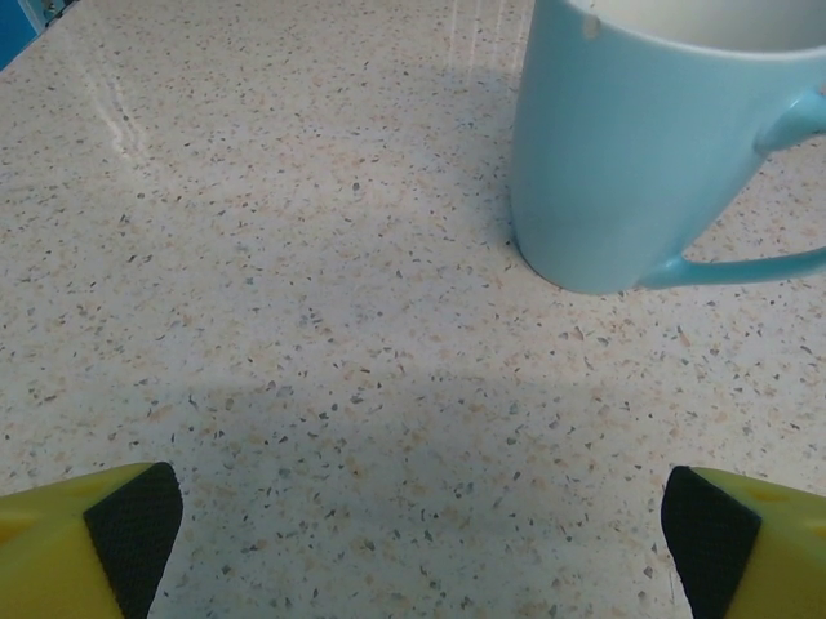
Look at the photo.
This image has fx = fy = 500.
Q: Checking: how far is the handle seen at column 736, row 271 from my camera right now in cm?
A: Estimated at 16.9cm.
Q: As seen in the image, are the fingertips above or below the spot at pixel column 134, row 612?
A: In the image, the fingertips are above the spot at pixel column 134, row 612.
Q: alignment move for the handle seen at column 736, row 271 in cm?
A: That's 10.7cm to the right and 0.8cm up.
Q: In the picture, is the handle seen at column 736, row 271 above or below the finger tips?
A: In the picture, the handle seen at column 736, row 271 is above the finger tips.
